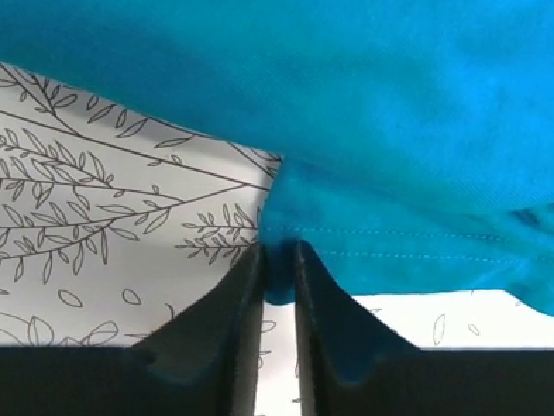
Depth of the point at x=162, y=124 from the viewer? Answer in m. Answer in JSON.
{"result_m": 0.130}

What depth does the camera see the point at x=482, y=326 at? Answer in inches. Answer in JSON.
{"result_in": 7.4}

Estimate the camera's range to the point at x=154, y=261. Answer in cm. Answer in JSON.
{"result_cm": 14.7}

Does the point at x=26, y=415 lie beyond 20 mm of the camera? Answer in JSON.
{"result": true}

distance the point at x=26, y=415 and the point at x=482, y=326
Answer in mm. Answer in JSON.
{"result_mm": 178}

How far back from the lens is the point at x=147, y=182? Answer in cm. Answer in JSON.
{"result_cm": 13.6}

